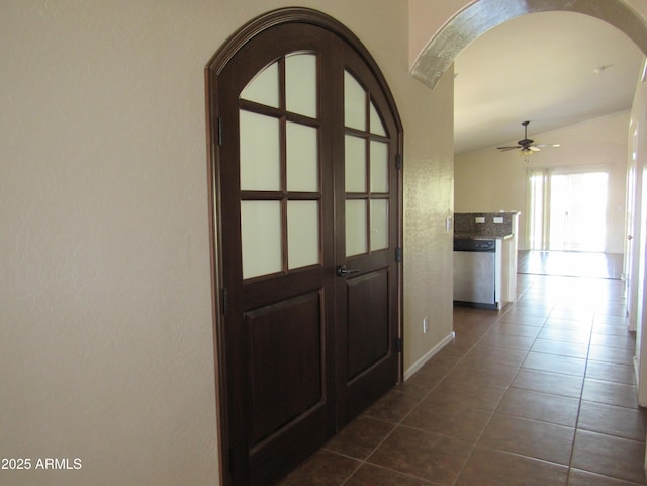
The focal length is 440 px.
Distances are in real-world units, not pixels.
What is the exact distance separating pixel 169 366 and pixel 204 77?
3.35 ft

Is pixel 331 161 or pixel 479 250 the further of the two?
pixel 479 250

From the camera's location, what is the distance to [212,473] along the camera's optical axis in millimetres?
1703

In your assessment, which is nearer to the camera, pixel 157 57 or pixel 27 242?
pixel 27 242

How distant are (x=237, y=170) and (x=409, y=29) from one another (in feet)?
6.72

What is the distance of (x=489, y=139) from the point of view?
35.5ft

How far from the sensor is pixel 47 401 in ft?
3.84

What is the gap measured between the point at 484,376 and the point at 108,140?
3.01 metres

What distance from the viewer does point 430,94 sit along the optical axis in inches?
136

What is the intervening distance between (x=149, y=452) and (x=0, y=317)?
0.66 meters

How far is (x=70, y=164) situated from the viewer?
47.1 inches

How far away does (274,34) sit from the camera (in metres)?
1.89

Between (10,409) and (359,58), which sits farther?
(359,58)

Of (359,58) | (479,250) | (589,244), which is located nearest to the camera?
(359,58)

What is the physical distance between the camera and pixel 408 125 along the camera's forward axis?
3160 millimetres

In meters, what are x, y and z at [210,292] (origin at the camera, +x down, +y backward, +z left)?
(0.18, -1.65, 0.42)

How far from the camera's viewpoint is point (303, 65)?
2123mm

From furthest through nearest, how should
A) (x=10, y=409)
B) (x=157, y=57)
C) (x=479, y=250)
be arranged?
1. (x=479, y=250)
2. (x=157, y=57)
3. (x=10, y=409)

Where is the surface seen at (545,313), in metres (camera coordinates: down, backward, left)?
(0.81, -5.10, -2.57)

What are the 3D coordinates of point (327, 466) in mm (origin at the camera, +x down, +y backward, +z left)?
(1104, -2180, -18)

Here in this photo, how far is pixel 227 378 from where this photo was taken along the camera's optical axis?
5.71ft

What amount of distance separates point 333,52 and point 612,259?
31.8 ft

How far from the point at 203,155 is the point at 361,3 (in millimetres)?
1586
